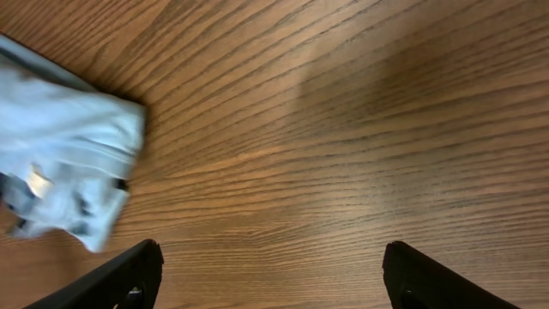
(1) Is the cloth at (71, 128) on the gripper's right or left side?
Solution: left
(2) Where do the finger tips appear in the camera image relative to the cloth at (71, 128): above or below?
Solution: below
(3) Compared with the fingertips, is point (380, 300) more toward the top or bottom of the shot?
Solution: bottom
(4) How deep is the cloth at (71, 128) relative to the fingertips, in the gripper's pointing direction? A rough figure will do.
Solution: 15 centimeters
